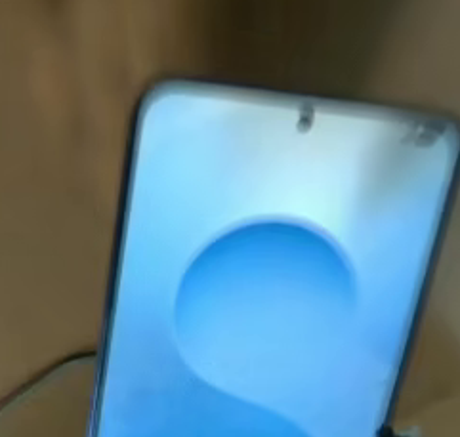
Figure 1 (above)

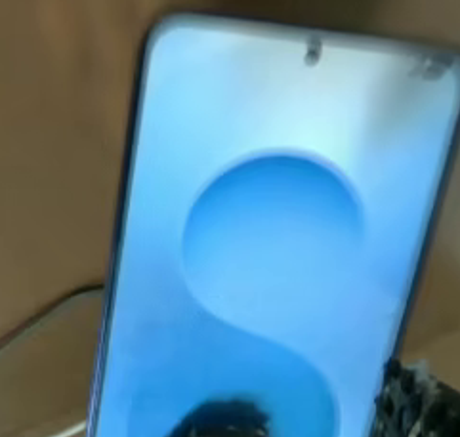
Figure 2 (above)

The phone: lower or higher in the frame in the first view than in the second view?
Lower
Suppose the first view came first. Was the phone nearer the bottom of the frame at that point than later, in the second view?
Yes
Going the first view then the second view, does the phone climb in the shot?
Yes
